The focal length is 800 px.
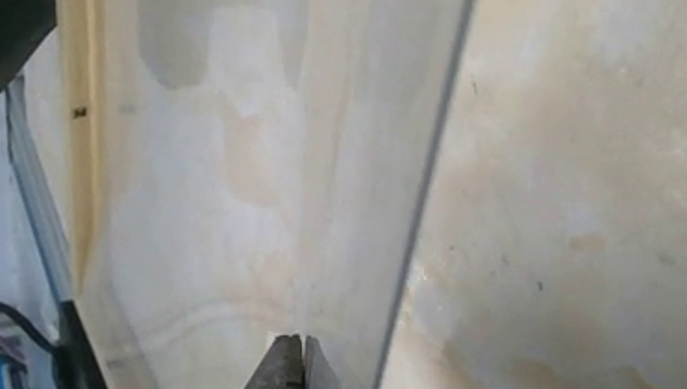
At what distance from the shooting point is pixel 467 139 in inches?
5.22

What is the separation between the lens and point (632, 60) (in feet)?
0.33

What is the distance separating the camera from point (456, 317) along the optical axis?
0.14 metres

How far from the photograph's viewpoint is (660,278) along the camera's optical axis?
0.10 meters

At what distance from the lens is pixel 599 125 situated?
0.354 ft

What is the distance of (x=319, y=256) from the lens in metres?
0.19

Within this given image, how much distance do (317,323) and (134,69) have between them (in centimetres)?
15.2

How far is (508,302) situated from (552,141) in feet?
0.09

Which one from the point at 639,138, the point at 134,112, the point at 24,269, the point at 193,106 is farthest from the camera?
the point at 24,269

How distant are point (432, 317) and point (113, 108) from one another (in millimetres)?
224

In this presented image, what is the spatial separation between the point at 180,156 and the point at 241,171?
0.177 ft

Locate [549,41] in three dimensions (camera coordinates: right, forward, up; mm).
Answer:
(29, 114, 21)

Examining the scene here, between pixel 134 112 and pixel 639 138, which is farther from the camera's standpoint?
pixel 134 112

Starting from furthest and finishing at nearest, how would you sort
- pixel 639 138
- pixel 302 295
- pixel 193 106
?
pixel 193 106 > pixel 302 295 > pixel 639 138

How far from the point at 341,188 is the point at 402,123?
0.03 metres

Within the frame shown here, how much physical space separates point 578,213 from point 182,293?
20.4 cm

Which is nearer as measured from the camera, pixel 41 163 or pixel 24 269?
pixel 41 163

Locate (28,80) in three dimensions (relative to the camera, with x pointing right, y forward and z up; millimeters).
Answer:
(-209, 530, 75)

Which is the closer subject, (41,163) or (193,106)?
(193,106)

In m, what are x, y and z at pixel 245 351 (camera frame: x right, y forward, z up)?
(-0.030, 0.243, -0.048)

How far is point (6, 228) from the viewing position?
27.85 inches

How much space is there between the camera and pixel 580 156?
0.11 m

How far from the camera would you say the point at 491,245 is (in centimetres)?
13.1
